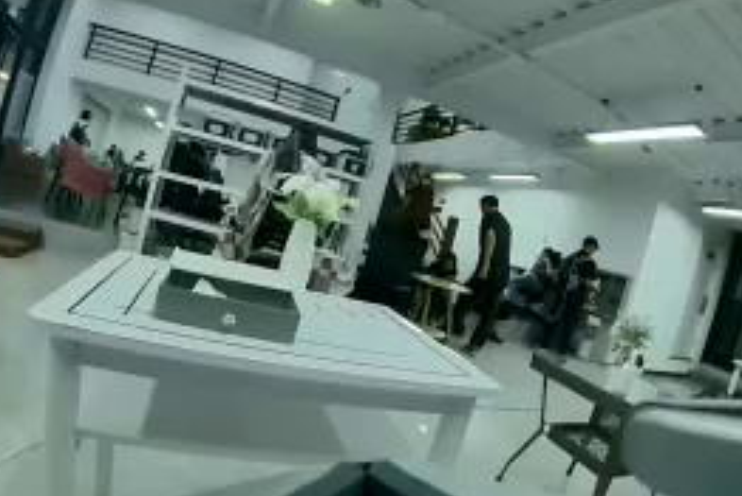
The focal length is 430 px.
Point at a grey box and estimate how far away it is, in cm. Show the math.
Position in the image: (261, 313)
Opposite edges: (156, 292), (298, 319)
Size in the image = sqrt((298 - 156)^2 + (319 - 292)^2) = 145 px
True size: about 22.8 cm
Distance from the camera = focal length * true size / size in the image = 430 * 22.8 / 145 = 67.6 cm
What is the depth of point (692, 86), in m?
2.777
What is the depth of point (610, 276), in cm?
477.5
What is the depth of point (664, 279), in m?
4.561
